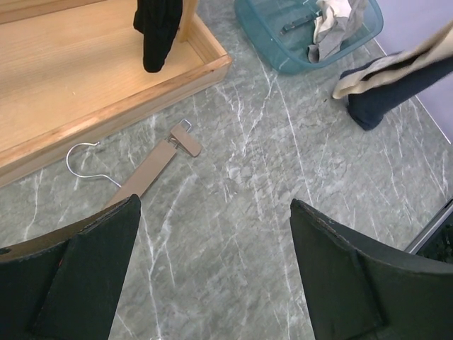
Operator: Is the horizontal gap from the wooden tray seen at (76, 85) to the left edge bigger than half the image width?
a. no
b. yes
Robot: a. no
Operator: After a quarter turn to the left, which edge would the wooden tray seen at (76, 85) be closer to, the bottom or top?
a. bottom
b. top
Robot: a. bottom
